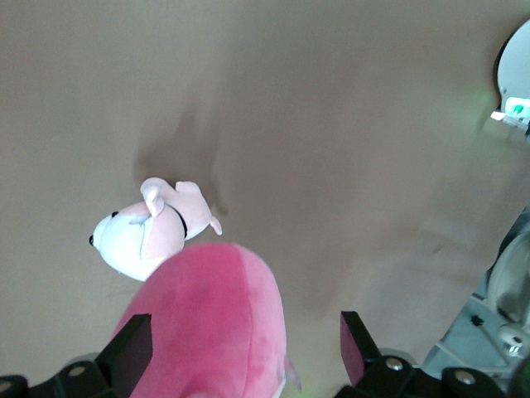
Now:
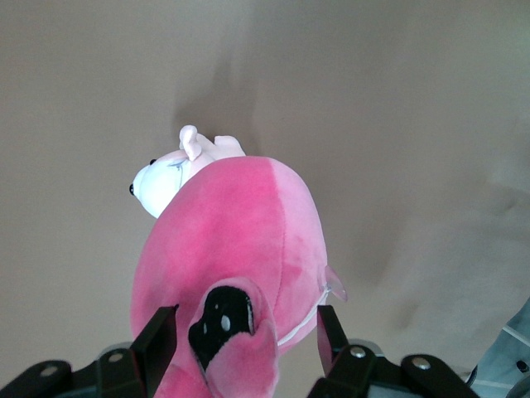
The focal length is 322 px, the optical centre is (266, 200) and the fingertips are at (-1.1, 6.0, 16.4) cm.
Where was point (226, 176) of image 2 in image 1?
[199, 272]
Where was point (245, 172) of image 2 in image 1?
[218, 270]
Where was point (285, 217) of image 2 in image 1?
[252, 320]
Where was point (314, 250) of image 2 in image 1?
[275, 345]
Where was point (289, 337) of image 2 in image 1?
out of view
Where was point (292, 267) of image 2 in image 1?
[256, 367]
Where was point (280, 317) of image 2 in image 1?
out of view
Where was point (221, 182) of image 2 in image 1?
[194, 281]
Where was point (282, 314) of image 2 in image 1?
out of view
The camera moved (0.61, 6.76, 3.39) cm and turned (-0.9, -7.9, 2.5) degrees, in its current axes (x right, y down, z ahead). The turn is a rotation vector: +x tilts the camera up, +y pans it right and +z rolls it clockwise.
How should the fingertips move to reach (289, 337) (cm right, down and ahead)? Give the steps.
In image 1: out of view, so can't triangulate
Depth ≈ 15.4 cm
Right of the camera = (x - centre x) * depth / focal length = (289 - 266) * 15.4 / 322 = 1.1 cm
Down from the camera = (y - centre y) * depth / focal length = (337 - 200) * 15.4 / 322 = 6.6 cm
Offset = (right, down, depth) - fingertips = (1.1, 6.6, 15.4) - (-1.1, 6.0, 16.4) = (2.2, 0.6, -1.0) cm
Between the fingers? maybe
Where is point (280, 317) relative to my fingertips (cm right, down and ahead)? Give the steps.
In image 1: out of view, so can't triangulate
Depth ≈ 14.9 cm
Right of the camera = (x - centre x) * depth / focal length = (280 - 266) * 14.9 / 322 = 0.6 cm
Down from the camera = (y - centre y) * depth / focal length = (317 - 200) * 14.9 / 322 = 5.4 cm
Offset = (right, down, depth) - fingertips = (0.6, 5.4, 14.9) - (-1.1, 6.0, 16.4) = (1.7, -0.6, -1.5) cm
Between the fingers? yes
